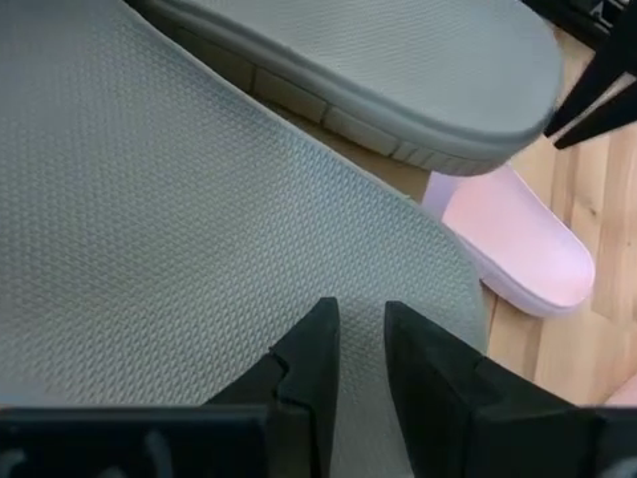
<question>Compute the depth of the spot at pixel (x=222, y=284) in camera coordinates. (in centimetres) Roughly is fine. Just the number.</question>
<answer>10</answer>
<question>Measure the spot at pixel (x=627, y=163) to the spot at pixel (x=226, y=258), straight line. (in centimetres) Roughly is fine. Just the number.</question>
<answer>46</answer>
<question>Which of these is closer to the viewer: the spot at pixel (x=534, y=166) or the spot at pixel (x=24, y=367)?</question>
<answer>spot at pixel (x=24, y=367)</answer>
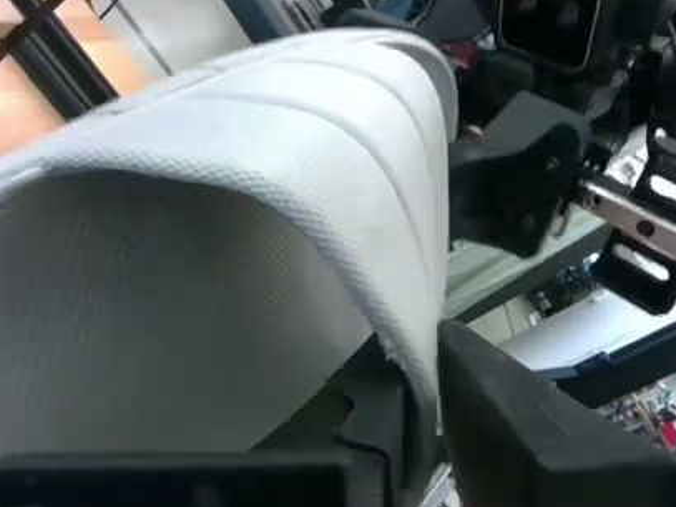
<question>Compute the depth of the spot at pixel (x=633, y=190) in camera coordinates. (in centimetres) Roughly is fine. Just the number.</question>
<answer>19</answer>
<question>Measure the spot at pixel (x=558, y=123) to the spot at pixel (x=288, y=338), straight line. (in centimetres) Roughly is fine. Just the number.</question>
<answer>12</answer>
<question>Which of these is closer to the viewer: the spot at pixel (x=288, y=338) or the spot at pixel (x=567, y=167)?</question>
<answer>spot at pixel (x=288, y=338)</answer>
